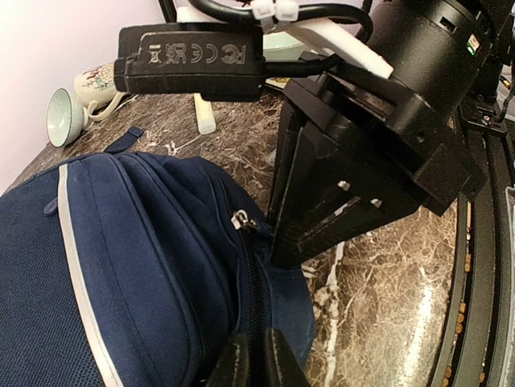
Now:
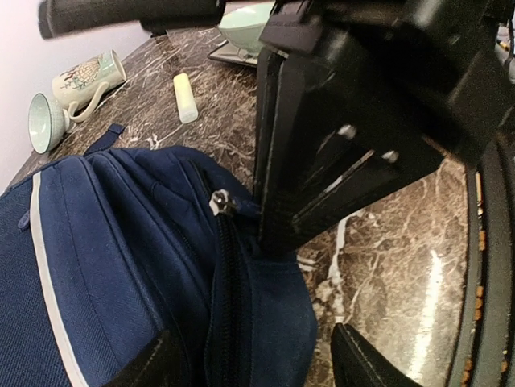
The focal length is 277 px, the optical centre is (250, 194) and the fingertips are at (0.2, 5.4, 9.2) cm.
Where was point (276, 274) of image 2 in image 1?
[284, 279]
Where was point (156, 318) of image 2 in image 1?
[182, 302]
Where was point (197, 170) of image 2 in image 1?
[224, 189]
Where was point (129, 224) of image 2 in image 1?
[156, 220]
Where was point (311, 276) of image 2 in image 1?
[311, 282]
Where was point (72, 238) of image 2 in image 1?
[100, 227]
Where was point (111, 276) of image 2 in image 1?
[141, 263]
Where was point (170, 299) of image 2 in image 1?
[188, 288]
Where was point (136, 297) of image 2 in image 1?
[165, 282]
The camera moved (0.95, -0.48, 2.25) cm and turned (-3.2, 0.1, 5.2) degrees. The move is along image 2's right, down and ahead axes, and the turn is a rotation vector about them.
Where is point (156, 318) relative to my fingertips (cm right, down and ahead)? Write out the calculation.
Same point in image 1: (182, 302)
Lens distortion: too large to triangulate
Depth: about 10.4 cm
Right of the camera: about -4.0 cm
Down from the camera: about 5.2 cm
From the fingertips = (right, down, depth) - fingertips = (-4.0, 5.2, 10.4) - (0.2, 5.4, 9.2) = (-4.2, -0.2, 1.2) cm
Between the fingers? maybe
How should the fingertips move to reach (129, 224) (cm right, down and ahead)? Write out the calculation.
Same point in image 1: (156, 220)
Lens distortion: too large to triangulate
Depth: about 14.2 cm
Right of the camera: about -6.7 cm
Down from the camera: about 1.6 cm
From the fingertips = (right, down, depth) - fingertips = (-6.7, 1.6, 14.2) - (0.2, 5.4, 9.2) = (-6.9, -3.8, 5.0) cm
Between the fingers? no
